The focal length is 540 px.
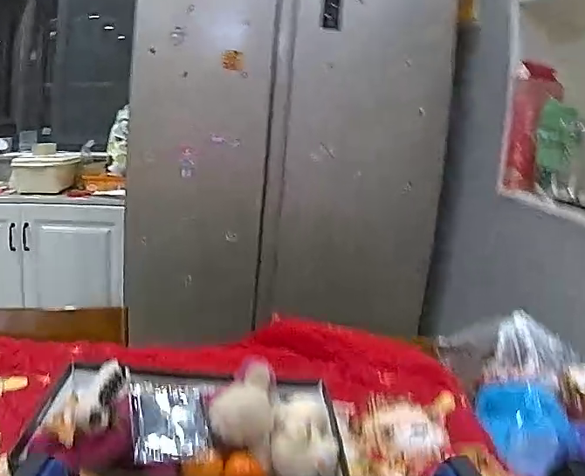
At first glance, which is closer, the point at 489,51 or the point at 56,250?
the point at 489,51

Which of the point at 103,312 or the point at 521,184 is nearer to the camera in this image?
the point at 103,312

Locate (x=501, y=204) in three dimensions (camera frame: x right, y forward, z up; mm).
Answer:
(523, 1274, 93)

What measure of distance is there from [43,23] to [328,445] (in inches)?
91.22

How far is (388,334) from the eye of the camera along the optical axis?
1.597 m

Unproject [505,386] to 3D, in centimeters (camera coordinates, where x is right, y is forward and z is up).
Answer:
(26.1, 59.4, -17.1)

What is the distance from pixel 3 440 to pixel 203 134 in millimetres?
1075

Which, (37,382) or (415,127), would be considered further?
(415,127)

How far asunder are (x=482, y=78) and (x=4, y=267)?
69.30 inches

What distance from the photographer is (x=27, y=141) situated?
2.187 meters

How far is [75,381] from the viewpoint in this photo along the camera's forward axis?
0.592 m

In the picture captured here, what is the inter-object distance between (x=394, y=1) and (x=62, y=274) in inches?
57.98

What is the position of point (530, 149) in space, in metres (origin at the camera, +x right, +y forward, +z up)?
(0.569, 1.189, 0.223)

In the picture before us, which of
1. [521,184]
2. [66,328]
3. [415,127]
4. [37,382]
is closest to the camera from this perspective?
[37,382]

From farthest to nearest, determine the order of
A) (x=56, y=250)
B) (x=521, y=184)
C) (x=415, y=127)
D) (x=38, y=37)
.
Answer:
(x=38, y=37) > (x=56, y=250) > (x=415, y=127) > (x=521, y=184)

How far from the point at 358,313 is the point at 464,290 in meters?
0.331

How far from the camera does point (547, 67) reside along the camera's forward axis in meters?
1.200

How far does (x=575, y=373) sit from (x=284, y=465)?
14.59 inches

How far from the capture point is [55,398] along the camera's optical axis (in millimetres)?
536

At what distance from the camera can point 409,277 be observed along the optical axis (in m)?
1.569

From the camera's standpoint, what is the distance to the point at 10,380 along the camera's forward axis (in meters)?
0.600

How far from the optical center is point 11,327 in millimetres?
817

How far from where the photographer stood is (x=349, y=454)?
0.540m
